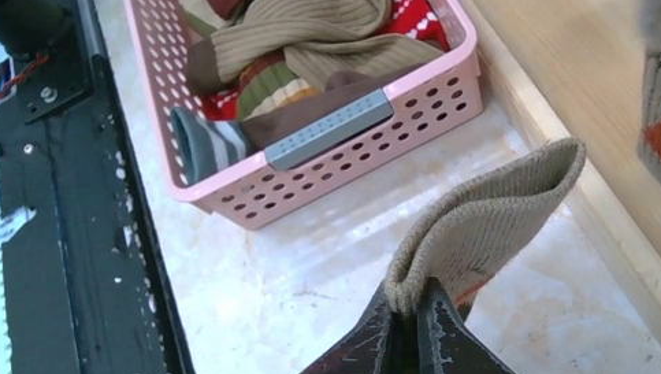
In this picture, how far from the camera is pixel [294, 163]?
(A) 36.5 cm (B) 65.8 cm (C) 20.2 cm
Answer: A
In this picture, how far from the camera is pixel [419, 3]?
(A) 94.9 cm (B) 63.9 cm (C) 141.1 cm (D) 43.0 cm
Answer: D
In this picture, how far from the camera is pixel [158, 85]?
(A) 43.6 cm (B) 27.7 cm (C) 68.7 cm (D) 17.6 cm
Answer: A
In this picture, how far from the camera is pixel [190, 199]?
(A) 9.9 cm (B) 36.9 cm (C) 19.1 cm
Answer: B
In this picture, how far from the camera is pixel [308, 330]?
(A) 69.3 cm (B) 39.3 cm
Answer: B
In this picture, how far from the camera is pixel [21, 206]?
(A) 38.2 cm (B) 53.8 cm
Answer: B
